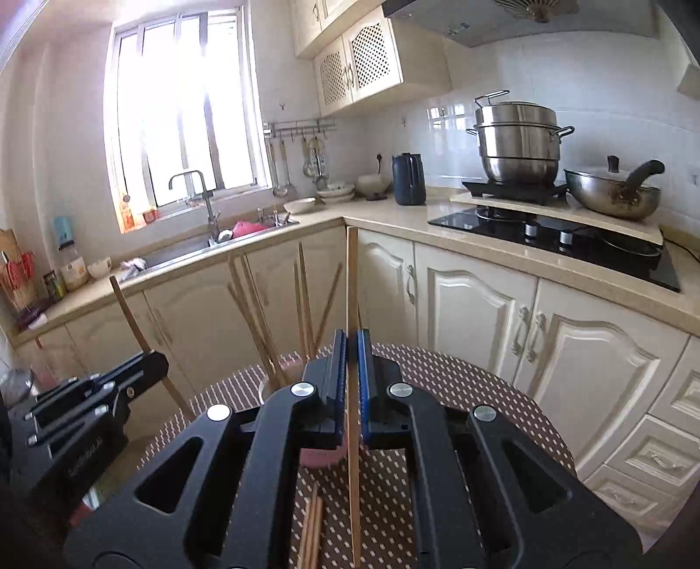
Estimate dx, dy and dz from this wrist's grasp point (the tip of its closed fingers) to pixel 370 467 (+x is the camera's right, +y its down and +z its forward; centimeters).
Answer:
(2.0, 19.3, 12.0)

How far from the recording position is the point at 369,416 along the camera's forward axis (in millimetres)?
71

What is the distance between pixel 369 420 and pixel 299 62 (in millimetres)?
1864

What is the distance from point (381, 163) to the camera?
1.667 m

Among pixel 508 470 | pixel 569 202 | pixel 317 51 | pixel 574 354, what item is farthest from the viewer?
pixel 317 51

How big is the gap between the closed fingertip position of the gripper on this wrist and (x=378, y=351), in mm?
334

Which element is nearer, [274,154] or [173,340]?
[173,340]

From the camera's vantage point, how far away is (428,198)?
4.254 ft

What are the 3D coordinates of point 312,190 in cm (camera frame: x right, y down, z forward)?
(-24.6, -49.0, 160.6)

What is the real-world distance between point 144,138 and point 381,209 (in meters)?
1.403

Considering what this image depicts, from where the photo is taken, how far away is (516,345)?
575mm

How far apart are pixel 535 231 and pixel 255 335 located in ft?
2.127

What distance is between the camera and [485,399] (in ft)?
1.005

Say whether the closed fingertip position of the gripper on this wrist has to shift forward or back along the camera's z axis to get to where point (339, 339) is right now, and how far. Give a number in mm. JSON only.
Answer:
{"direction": "back", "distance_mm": 18}

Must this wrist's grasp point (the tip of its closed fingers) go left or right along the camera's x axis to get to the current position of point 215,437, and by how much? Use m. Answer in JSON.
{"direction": "left", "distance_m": 0.038}

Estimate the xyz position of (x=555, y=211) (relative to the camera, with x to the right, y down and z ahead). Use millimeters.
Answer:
(498, -141, 510)

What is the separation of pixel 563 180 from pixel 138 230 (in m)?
1.969

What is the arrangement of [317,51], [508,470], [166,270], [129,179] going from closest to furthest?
[508,470]
[166,270]
[129,179]
[317,51]

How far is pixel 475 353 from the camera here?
0.719m

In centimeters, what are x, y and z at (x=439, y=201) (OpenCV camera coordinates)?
(39.9, -31.2, 116.9)

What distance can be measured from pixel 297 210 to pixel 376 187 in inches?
19.85

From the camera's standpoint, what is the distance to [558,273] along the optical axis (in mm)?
433

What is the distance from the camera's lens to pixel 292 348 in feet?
3.783

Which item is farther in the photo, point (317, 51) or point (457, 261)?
point (317, 51)

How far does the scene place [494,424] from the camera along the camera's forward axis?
5.8 cm

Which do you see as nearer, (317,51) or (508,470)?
(508,470)

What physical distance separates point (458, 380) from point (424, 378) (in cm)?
5.2
